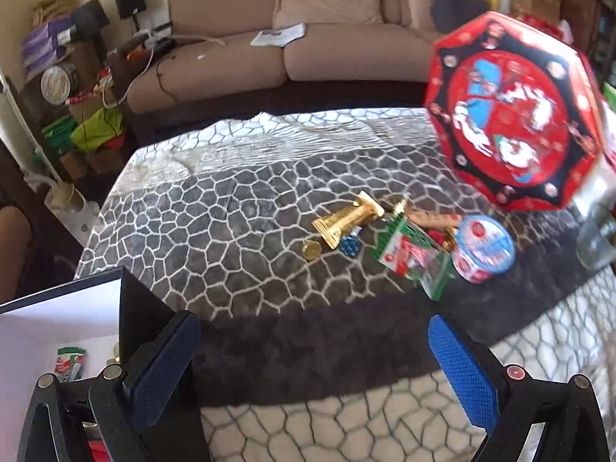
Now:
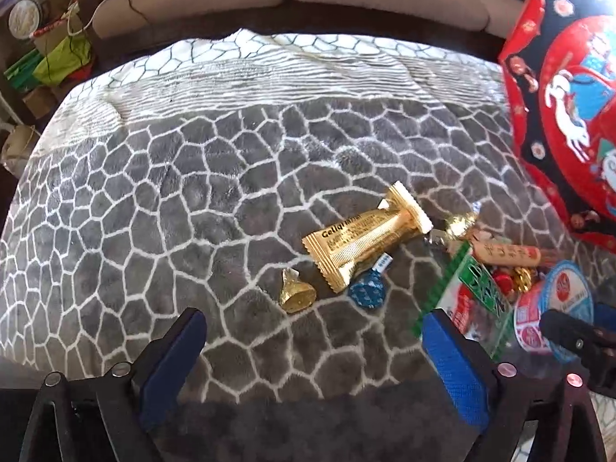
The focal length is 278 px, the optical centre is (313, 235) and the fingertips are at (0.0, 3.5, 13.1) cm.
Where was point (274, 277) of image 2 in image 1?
[298, 244]
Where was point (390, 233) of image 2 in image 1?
[359, 216]
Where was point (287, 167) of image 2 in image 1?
[301, 193]
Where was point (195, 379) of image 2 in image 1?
[253, 302]
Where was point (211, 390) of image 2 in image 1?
[263, 307]
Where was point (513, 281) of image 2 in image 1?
[447, 237]
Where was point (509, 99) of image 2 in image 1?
[437, 132]
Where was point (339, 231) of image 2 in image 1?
[331, 217]
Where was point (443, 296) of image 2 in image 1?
[390, 241]
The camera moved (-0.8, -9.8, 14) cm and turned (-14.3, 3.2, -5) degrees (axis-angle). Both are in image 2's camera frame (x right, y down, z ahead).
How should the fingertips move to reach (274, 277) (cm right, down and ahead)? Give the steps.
Same point in image 1: (298, 244)
Lens distortion: small
With the camera's turn undone = (298, 244) rotated by (14.3, -3.2, 5) degrees = (284, 171)
Parallax in y = 171 - 277 = -106 px
Pixels from centre = 171 - 235 = -64 px
Depth = (focal length * move down - pixels from centre * move ahead) / parallax = (278 * (-9.8) - (-64) * 14) / (-106) = (-2724.4 - (-896)) / (-106) = -1828.4 / (-106) = 17.2 cm
Right of the camera = (x - centre x) * depth / focal length = (274 - 313) * 17.2 / 278 = -2.4 cm
Down from the camera = (y - centre y) * depth / focal length = (277 - 235) * 17.2 / 278 = 2.6 cm
From the fingertips = (right, down, depth) - fingertips = (-2.4, 2.6, 17.2) - (0.0, 3.5, 13.1) = (-2.4, -0.9, 4.1) cm
Between the fingers? no
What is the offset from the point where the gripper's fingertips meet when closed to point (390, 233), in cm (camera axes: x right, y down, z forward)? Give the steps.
Same point in image 1: (359, 216)
Lens distortion: small
With the camera's turn undone = (359, 216) rotated by (14.3, -3.2, 5) degrees = (350, 148)
Parallax in y = 148 - 233 = -85 px
Pixels from centre = 148 - 235 = -87 px
Depth = (focal length * move down - pixels from centre * move ahead) / parallax = (278 * (-9.8) - (-87) * 14) / (-85) = (-2724.4 - (-1218)) / (-85) = -1506.4 / (-85) = 17.7 cm
Right of the camera = (x - centre x) * depth / focal length = (390 - 313) * 17.7 / 278 = 4.9 cm
Down from the camera = (y - centre y) * depth / focal length = (233 - 235) * 17.7 / 278 = -0.1 cm
From the fingertips = (right, down, depth) - fingertips = (4.9, -0.1, 17.7) - (0.0, 3.5, 13.1) = (4.9, -3.6, 4.6) cm
Between the fingers? no
